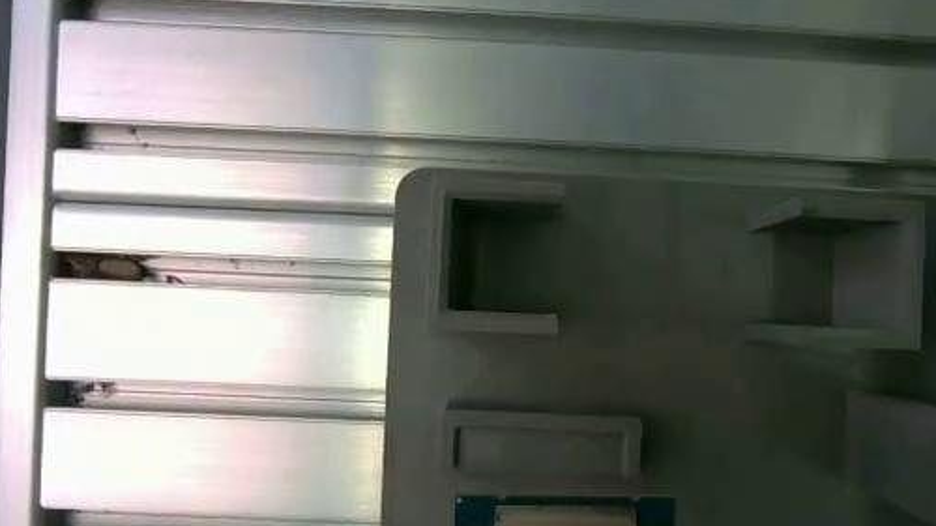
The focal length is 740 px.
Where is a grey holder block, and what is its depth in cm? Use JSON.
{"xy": [847, 255], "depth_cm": 21.6}
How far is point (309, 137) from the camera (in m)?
0.228
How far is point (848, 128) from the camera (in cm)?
23.3
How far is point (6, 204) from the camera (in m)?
0.223
